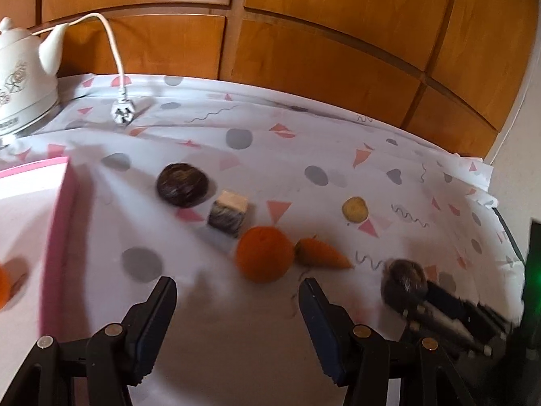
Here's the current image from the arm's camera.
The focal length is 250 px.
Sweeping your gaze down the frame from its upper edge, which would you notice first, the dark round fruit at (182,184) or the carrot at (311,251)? The dark round fruit
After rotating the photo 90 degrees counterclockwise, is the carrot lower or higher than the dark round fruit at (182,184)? Higher
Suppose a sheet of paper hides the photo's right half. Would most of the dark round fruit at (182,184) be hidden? No
